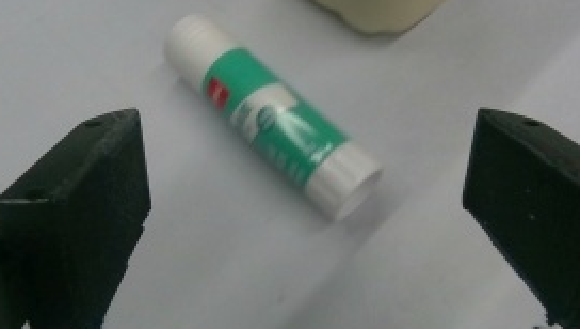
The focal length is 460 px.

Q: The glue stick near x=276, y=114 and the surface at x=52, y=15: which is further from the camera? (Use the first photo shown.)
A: The surface at x=52, y=15.
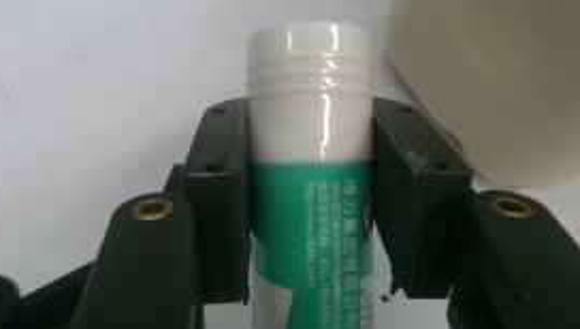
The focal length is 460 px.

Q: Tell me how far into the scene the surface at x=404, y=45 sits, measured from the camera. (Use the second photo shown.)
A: 14.9 cm.
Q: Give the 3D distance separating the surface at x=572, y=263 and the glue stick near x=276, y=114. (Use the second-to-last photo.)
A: 10.4 cm.
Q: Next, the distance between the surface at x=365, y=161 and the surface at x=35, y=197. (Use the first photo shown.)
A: 10.6 cm.
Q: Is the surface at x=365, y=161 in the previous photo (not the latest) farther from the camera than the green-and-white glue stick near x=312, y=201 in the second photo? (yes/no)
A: Yes.
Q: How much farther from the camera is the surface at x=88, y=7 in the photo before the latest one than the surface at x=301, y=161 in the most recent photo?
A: 12.4 cm.
